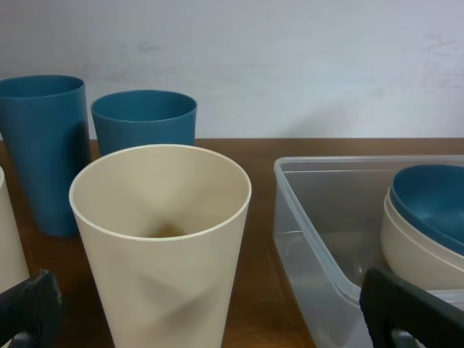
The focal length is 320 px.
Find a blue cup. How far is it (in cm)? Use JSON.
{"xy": [38, 106], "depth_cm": 28.0}
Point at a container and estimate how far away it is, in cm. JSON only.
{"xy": [333, 188], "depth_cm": 35.8}
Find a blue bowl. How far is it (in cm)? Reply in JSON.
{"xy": [459, 202], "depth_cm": 36.0}
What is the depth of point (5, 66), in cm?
54.1
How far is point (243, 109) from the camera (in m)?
0.63
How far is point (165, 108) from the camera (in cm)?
31.3
